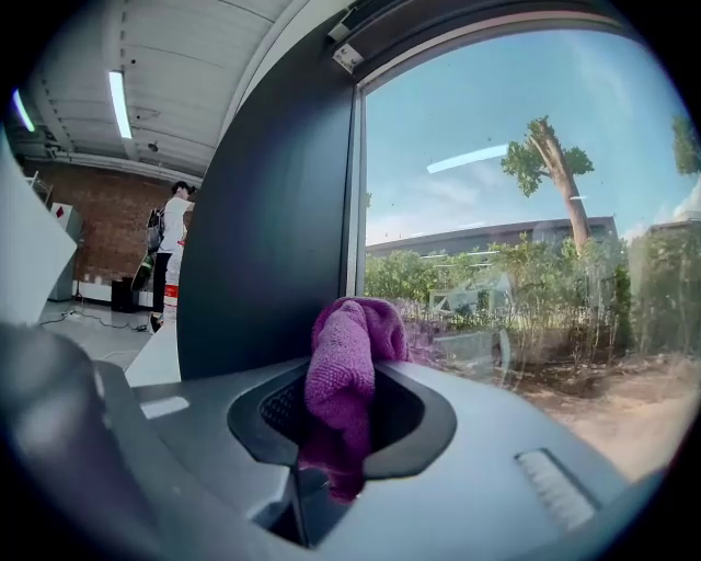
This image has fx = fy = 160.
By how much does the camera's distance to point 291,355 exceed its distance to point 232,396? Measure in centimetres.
6.9cm
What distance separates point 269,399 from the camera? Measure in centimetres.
5.4cm
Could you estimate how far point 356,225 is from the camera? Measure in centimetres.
16.1cm
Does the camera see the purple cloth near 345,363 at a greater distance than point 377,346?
Nope
